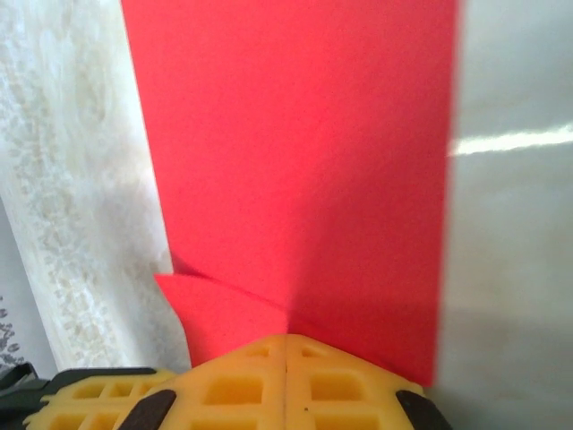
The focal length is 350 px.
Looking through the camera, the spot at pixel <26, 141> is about 26.6 cm away.
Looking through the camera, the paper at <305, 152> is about 6.9 cm away.
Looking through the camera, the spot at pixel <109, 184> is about 16.0 cm away.
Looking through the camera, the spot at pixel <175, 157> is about 10.4 cm away.
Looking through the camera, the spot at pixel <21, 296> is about 51.4 cm away.
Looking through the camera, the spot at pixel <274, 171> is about 7.7 cm away.
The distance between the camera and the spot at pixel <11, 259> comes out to 50.7 cm.
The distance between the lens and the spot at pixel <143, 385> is 13.8 cm.
